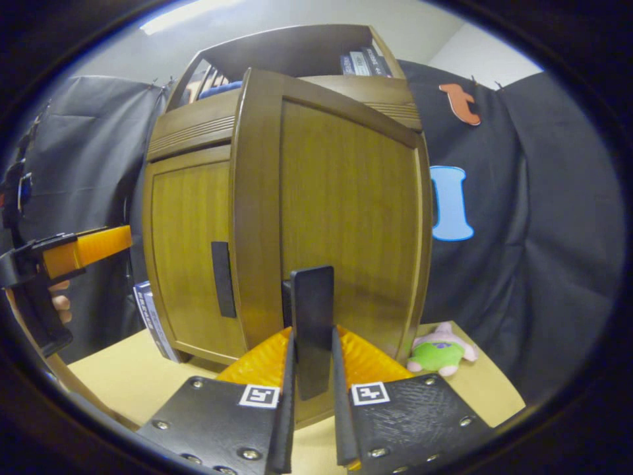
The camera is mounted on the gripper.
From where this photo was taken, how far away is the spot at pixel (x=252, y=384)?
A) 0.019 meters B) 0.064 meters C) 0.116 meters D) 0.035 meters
B)
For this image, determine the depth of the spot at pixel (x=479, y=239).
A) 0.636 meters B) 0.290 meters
A)
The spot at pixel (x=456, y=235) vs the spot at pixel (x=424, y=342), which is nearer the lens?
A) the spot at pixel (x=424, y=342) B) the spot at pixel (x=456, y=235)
A)
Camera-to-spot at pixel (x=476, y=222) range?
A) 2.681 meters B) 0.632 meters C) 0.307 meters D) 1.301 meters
B)
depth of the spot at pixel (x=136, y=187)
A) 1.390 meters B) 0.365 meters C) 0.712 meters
C)
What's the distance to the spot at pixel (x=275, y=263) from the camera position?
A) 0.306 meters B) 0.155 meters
B)
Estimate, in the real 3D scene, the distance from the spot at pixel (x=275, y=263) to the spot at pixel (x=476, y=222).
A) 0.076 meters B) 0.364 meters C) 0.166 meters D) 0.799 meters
D)
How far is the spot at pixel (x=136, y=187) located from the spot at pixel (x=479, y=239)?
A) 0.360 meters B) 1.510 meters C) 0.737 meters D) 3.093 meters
B)
